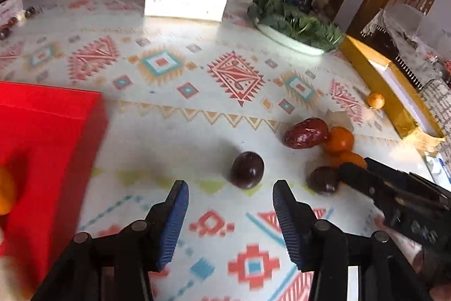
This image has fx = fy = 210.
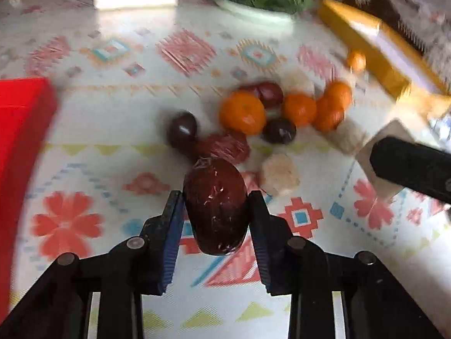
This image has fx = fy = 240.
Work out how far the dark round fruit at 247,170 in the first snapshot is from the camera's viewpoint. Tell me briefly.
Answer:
Around 5.6 inches.
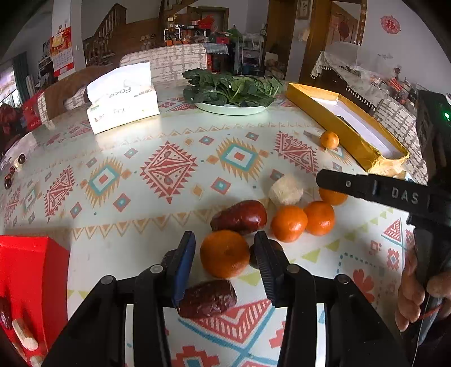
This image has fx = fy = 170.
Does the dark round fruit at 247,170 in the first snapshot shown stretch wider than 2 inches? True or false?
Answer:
False
